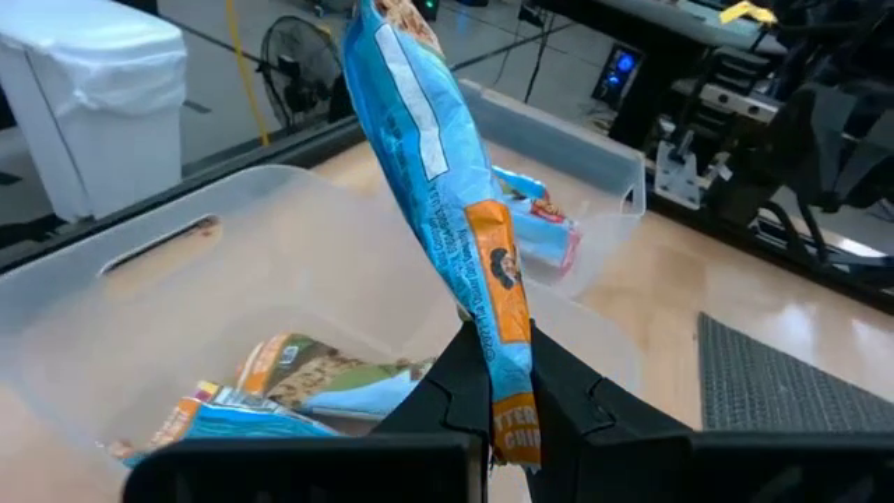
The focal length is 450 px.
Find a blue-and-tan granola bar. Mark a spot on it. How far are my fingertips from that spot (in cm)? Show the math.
Where the fingertips would meet: at (492, 336), depth ≈ 11.0 cm
Blue-and-tan granola bar: at (440, 196), depth ≈ 9.8 cm
Forward = object depth - fingertip depth = 9.8 - 11.0 = -1.2 cm
Right of the fingertips ≈ -1.2 cm
Down from the fingertips ≈ -3.2 cm
Total distance = √(forward² + right² + down²) = √((-1.2)² + (-1.2)² + (-3.2)²) = 3.6 cm
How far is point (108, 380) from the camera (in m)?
0.20
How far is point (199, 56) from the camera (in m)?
2.58
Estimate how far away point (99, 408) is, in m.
0.20
